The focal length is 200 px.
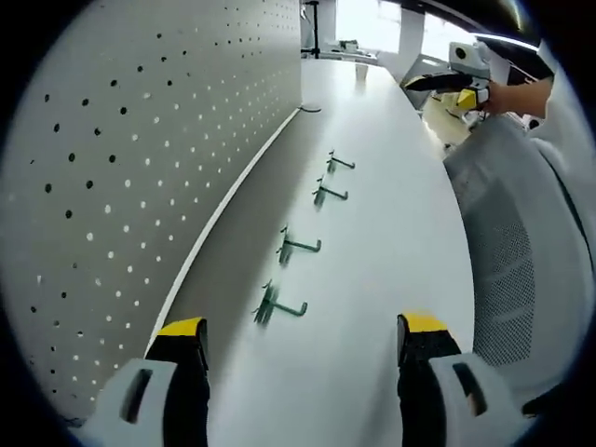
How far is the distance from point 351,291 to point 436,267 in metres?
0.115

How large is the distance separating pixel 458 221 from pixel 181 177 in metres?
0.373

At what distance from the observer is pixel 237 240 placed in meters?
0.226

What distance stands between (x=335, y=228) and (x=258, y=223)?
0.308 feet

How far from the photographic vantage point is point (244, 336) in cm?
16.3

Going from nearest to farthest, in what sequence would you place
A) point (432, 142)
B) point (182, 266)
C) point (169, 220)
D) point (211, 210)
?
point (169, 220), point (182, 266), point (211, 210), point (432, 142)

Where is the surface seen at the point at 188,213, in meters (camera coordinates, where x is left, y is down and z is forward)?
(0.123, -0.015, 0.191)

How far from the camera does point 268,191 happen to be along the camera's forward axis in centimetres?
27.2

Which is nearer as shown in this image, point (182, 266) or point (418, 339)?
point (418, 339)

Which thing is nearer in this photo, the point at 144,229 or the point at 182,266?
the point at 144,229

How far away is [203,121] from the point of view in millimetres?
170

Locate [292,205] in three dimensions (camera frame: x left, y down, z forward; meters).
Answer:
(0.010, -0.029, 0.255)

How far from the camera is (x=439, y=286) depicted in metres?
0.181

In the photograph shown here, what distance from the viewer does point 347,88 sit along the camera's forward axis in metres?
0.613

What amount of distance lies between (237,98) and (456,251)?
1.175ft

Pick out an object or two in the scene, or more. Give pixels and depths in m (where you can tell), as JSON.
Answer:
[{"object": "grey mesh-backed chair", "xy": [512, 260]}, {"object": "white table", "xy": [391, 233], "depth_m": 0.226}, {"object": "white perforated mounting plate", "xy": [140, 140]}]

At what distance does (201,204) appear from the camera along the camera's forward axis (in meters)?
0.210

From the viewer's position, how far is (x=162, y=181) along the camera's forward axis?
0.143 m
